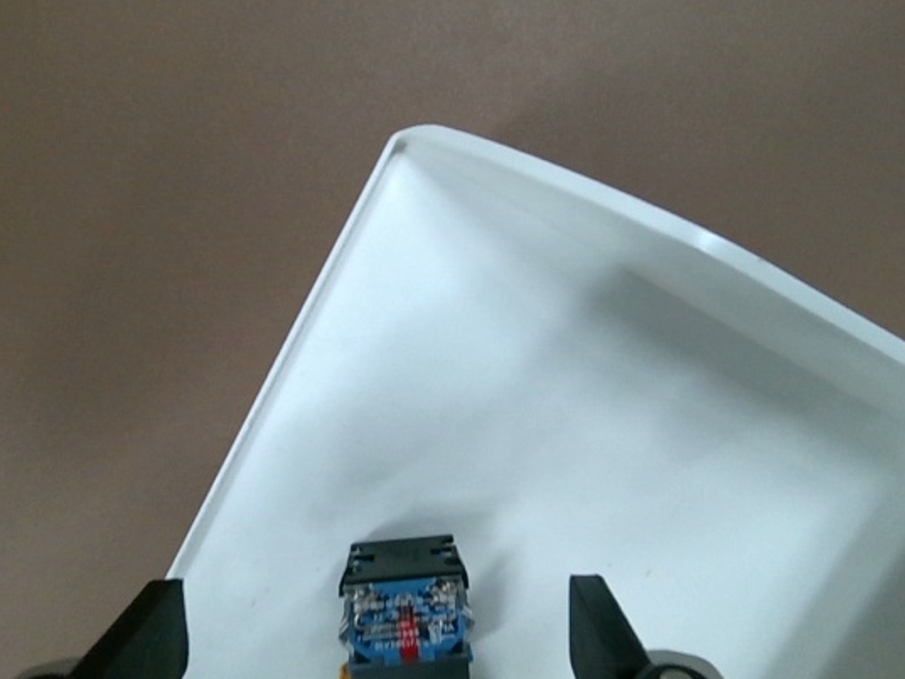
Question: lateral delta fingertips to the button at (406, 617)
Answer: right 0.7 cm

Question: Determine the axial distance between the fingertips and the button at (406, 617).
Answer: 1.1 cm

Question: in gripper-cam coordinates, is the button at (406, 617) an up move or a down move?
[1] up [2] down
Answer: 2

